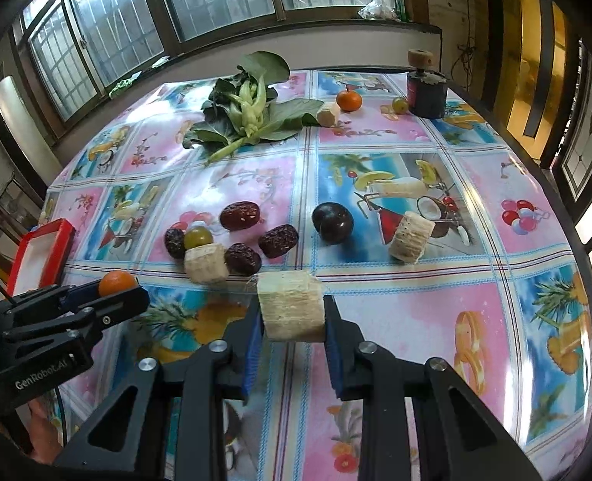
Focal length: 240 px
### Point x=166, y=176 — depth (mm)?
245 mm.

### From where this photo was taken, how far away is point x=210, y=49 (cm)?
77.5 cm.

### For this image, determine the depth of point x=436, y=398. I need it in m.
0.049 m.

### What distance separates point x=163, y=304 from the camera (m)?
0.147 m.

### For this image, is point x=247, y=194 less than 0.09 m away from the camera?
No.

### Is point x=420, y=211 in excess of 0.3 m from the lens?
No.

